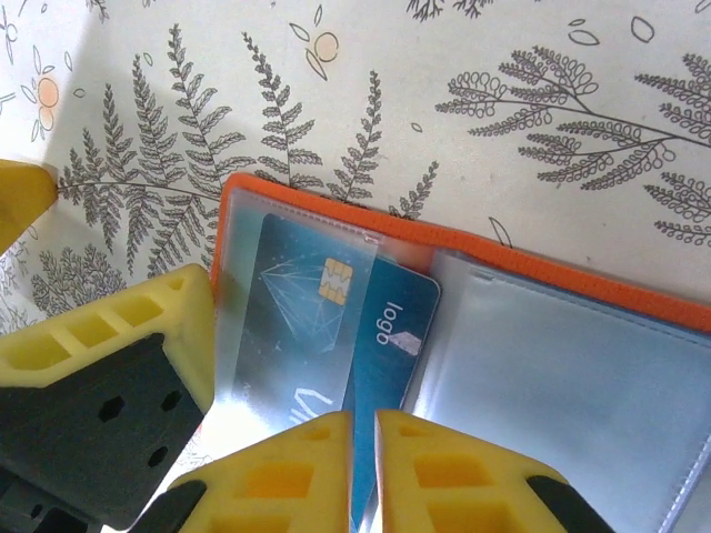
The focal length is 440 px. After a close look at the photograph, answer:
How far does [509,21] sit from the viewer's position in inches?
3.74

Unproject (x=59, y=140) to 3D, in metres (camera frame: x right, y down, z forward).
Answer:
(-0.119, -0.050, 0.171)

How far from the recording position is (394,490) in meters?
0.061

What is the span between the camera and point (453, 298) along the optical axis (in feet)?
0.362

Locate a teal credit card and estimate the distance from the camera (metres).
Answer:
[323,301], 0.127 metres

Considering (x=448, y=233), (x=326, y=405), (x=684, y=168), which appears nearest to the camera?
(x=684, y=168)

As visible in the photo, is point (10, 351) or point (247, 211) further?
point (247, 211)

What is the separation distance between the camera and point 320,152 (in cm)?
12.1

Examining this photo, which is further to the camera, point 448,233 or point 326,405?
point 326,405

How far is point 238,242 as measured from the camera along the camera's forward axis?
5.43 inches

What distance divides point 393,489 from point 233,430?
0.111m

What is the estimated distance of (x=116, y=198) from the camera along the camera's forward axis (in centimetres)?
16.2

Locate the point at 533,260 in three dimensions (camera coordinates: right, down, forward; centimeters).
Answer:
(4.1, -0.1, 10.0)

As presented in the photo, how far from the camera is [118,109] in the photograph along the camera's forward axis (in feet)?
0.503

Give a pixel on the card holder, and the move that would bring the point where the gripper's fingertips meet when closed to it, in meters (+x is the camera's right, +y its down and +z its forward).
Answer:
(556, 272), offset (0.044, -0.034, 0.006)

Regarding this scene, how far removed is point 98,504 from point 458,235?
0.107 m

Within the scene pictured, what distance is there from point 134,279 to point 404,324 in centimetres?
11.0

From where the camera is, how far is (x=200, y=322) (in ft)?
0.399

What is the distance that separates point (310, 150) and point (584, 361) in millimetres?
88
